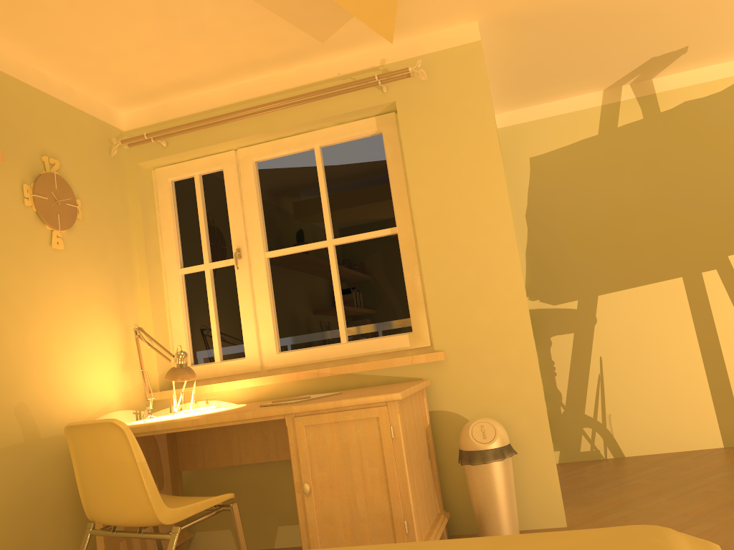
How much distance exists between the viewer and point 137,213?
350 centimetres

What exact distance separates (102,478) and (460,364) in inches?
62.6

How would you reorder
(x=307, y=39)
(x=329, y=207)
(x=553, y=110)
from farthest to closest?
(x=553, y=110), (x=329, y=207), (x=307, y=39)

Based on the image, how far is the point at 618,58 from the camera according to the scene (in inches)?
149

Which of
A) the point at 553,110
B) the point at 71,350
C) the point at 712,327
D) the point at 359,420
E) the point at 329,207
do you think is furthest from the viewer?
the point at 553,110

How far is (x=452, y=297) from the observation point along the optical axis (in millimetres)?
3020

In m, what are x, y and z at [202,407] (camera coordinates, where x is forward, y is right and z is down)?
(3.14, -0.81, 0.65)

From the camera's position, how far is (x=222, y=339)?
3.47m

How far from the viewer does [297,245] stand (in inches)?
134

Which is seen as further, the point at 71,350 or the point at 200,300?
the point at 200,300

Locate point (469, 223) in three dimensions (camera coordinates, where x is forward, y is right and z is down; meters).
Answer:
(3.03, 0.49, -0.24)

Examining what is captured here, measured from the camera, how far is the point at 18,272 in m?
2.64

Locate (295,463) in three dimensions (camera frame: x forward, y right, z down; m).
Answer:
(2.44, -0.27, 0.72)

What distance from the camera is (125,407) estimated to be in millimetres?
3162

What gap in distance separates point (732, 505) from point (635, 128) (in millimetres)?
2450

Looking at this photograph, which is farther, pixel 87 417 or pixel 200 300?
pixel 200 300

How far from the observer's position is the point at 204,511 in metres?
3.25

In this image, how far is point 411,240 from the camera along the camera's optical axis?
3223 mm

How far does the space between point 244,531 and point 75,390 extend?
109 centimetres

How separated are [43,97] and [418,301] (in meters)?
2.02

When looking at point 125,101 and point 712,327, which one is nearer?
point 125,101

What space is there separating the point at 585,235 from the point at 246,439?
2561mm

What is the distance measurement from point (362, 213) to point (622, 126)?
2.06m
